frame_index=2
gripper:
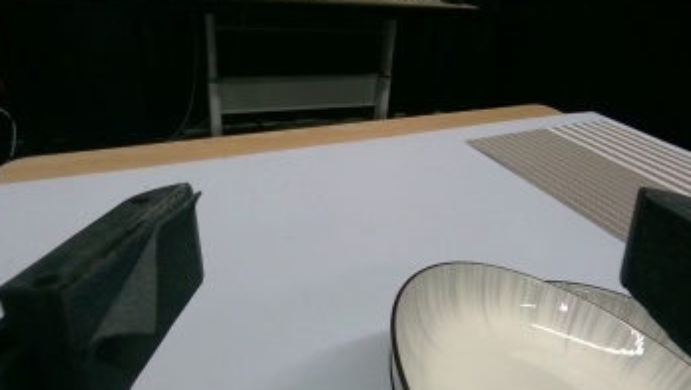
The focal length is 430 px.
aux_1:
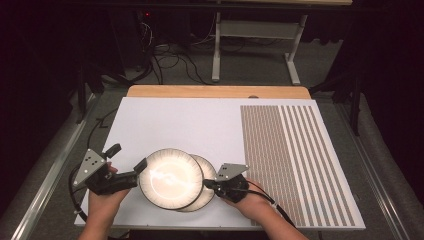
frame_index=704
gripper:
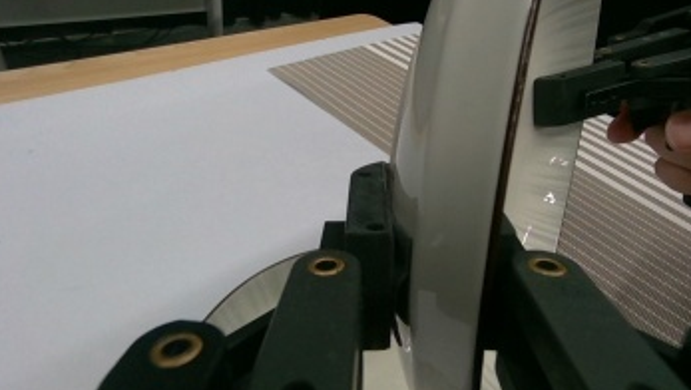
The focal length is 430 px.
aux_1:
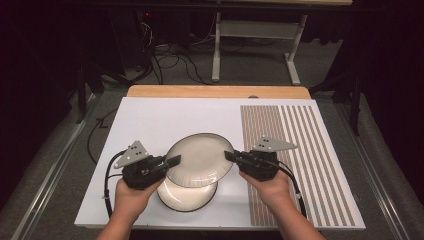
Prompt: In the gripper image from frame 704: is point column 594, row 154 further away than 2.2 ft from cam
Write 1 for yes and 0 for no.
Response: 0

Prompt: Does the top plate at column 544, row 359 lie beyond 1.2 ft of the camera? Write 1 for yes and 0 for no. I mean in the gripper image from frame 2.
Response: 0

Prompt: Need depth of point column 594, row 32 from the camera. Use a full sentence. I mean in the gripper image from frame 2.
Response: The depth of point column 594, row 32 is 3.9 ft.

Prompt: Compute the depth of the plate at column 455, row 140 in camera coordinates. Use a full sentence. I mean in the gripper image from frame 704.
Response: The camera's distance to the plate at column 455, row 140 comes out to 0.2 ft.

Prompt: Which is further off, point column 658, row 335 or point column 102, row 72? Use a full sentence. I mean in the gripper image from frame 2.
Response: Of point column 658, row 335 and point column 102, row 72, the camera is farther from point column 102, row 72.

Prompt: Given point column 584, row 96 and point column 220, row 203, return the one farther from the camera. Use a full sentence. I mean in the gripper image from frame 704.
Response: Given point column 584, row 96 and point column 220, row 203, the farther one from the lens is point column 220, row 203.

